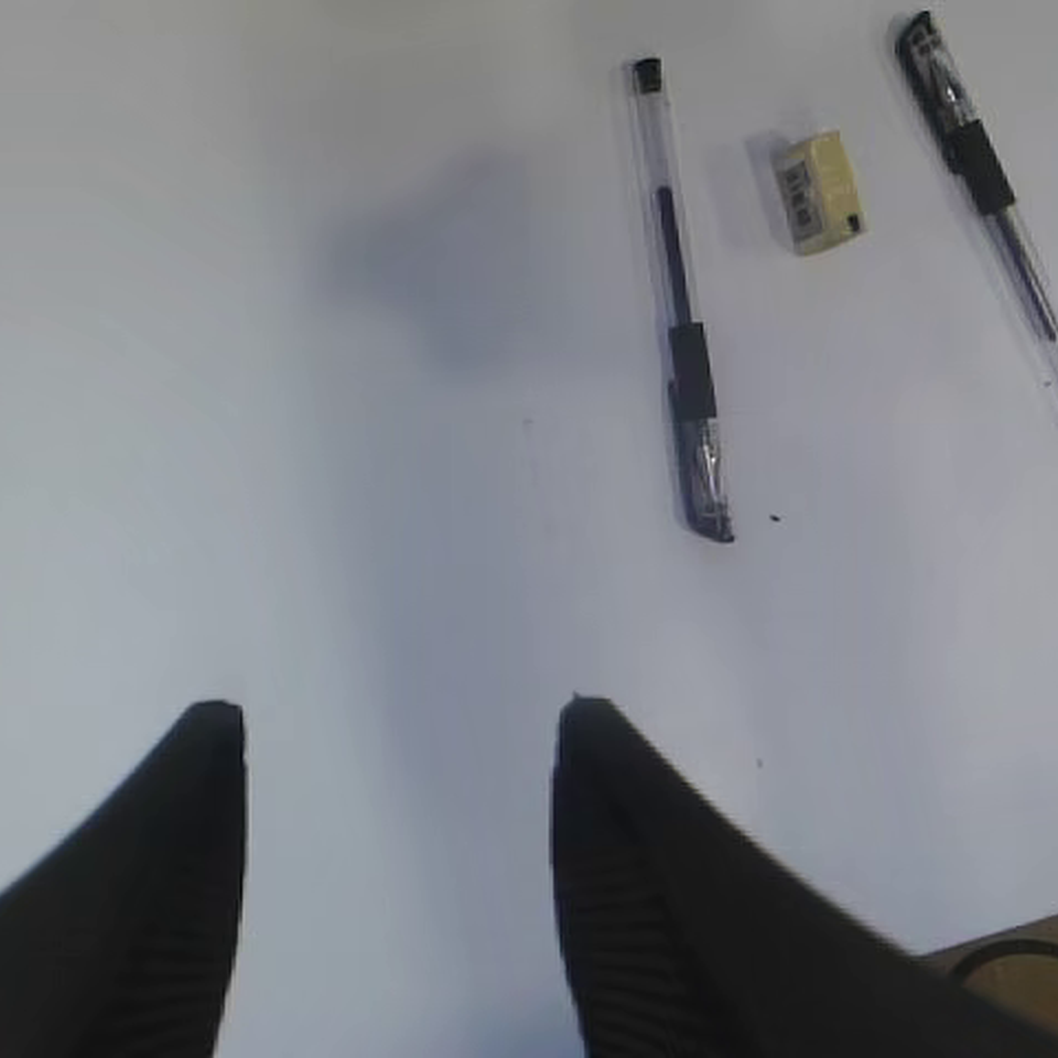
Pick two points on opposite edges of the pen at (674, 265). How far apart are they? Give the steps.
Real size ~ 15.0 cm
Edge pixels: (647, 58), (711, 539)
Apparent size = sqrt((711 - 647)**2 + (539 - 58)**2) = 485 px
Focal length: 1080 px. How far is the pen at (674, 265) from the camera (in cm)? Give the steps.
Distance from the camera = focal length * real size / apparent size = 1080 * 15.0 / 485 = 33.4 cm
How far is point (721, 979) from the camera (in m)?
0.069
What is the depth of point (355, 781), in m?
0.319
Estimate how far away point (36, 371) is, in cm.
31.0
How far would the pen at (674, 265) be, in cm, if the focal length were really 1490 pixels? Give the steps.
Distance from the camera = focal length * real size / apparent size = 1490 * 15.0 / 485 = 46.1 cm
